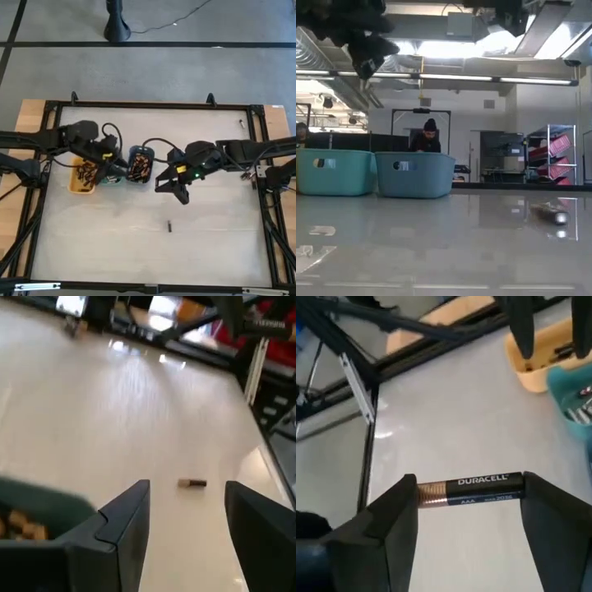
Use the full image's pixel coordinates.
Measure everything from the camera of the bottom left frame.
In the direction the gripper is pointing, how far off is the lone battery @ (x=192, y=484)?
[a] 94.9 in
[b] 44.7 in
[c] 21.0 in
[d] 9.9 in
d
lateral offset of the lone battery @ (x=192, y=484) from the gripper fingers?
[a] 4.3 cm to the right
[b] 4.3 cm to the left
a
